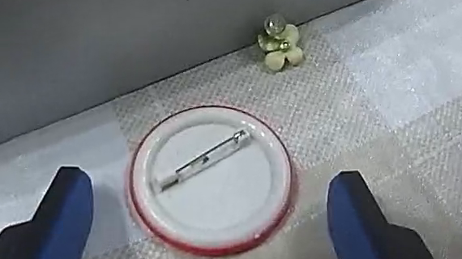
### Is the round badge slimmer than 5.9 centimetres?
yes

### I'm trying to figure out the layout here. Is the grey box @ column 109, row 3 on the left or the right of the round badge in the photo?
left

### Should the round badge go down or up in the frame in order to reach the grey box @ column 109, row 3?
up

